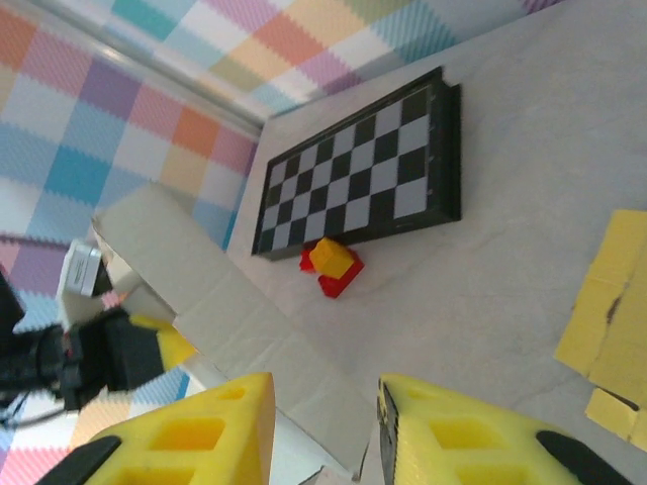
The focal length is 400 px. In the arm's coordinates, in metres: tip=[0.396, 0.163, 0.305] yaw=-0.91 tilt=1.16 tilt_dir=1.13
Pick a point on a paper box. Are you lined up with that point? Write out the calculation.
Paper box: pixel (225, 317)
Going straight down, the gripper lands at: (629, 435)
Offset right in the picture: about -0.050 m
Offset up in the picture: about 0.030 m
Picture right, in the arm's axes = (cos(yaw), sin(yaw)) = (cos(-0.91), sin(-0.91)) = (0.614, -0.790)
Picture up, in the arm's axes = (-sin(yaw), cos(yaw)) = (0.790, 0.614)
Move = offset right * picture right + offset up * picture up = -0.050 * (0.614, -0.790) + 0.030 * (0.790, 0.614) = (-0.007, 0.058) m
New position = tip + move = (0.396, 0.163) + (-0.007, 0.058) = (0.389, 0.221) m
Distance to move = sqrt((-0.007)^2 + 0.058^2) = 0.058 m
Lined up (within 0.02 m)? 0.058 >= 0.02, so no
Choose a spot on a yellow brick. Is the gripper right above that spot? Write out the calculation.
Yellow brick: pixel (331, 258)
Going straight down, the gripper lands at: (629, 435)
Offset right in the picture: about -0.233 m
Offset up in the picture: about 0.202 m
Picture right, in the arm's axes = (cos(yaw), sin(yaw)) = (cos(-0.91), sin(-0.91)) = (0.614, -0.790)
Picture up, in the arm's axes = (-sin(yaw), cos(yaw)) = (0.790, 0.614)
Move = offset right * picture right + offset up * picture up = -0.233 * (0.614, -0.790) + 0.202 * (0.790, 0.614) = (0.017, 0.308) m
New position = tip + move = (0.396, 0.163) + (0.017, 0.308) = (0.413, 0.471) m
Distance to move = sqrt(0.017^2 + 0.308^2) = 0.308 m
Lined up (within 0.02 m)? 0.308 >= 0.02, so no
